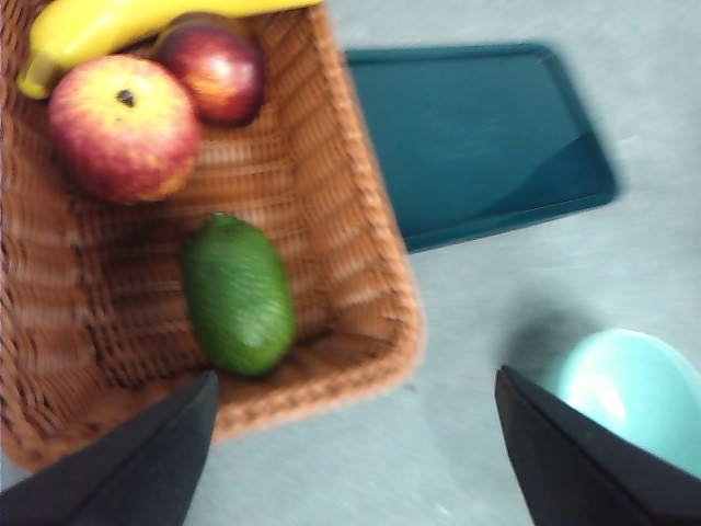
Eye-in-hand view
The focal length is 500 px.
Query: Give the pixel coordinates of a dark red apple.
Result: x=218, y=67
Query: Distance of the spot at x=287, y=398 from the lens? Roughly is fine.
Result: 0.23m
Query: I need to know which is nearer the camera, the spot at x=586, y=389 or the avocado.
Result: the avocado
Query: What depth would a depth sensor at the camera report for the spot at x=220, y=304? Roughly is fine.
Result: 0.24m
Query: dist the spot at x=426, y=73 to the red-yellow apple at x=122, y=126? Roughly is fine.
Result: 0.25m
